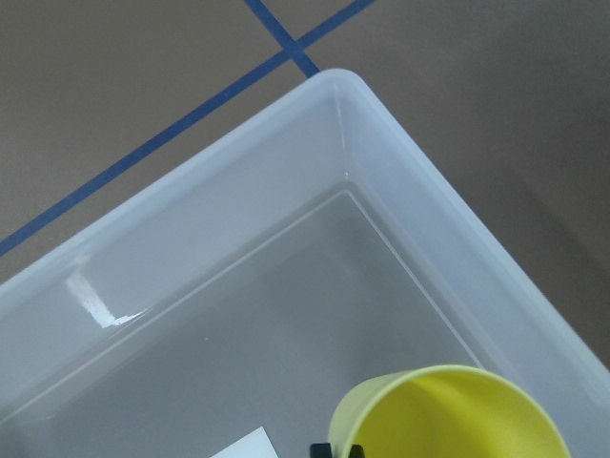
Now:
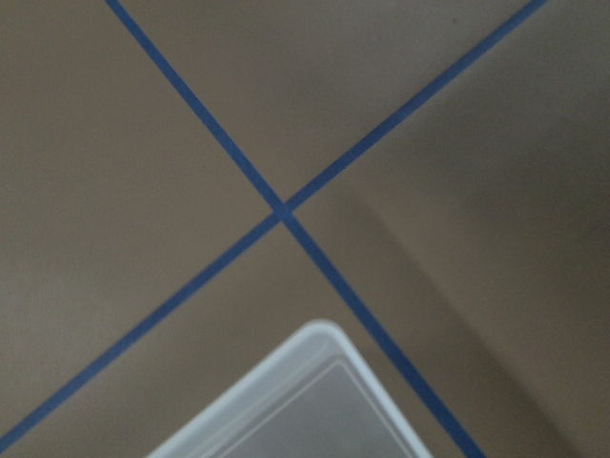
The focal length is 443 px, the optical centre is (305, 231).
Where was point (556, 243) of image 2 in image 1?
[589, 84]
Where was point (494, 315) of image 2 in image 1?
[517, 154]
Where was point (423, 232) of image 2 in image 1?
[445, 71]
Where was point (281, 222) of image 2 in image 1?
[291, 59]
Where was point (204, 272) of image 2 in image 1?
[204, 108]
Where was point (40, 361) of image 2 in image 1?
[21, 193]
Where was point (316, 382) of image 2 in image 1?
[319, 216]
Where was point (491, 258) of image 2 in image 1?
[518, 97]
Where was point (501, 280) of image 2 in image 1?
[528, 119]
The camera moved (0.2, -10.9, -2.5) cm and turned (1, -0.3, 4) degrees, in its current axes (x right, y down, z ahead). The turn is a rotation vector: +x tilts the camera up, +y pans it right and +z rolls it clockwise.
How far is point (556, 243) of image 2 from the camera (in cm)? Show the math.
Match in image 1: (589, 84)
Lens distortion: small
With the camera's turn undone = (589, 84) rotated by (-1, 0.3, -4) degrees = (580, 73)
Parallax in y = 73 − 243 = -170 px
Pixels from centre = 73 − 231 = -158 px
Depth = (focal length × move down − pixels from centre × move ahead) / parallax = (443 × (-10.9) − (-158) × (-2.5)) / (-170) = (-4828.7 − 395) / (-170) = -5223.7 / (-170) = 30.7 cm
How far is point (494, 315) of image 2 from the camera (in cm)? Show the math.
Match in image 1: (517, 154)
Lens distortion: small
With the camera's turn undone = (517, 154) rotated by (-1, 0.3, -4) degrees = (514, 147)
Parallax in y = 147 − 315 = -168 px
Pixels from centre = 147 − 231 = -84 px
Depth = (focal length × move down − pixels from centre × move ahead) / parallax = (443 × (-10.9) − (-84) × (-2.5)) / (-168) = (-4828.7 − 210) / (-168) = -5038.7 / (-168) = 30.0 cm
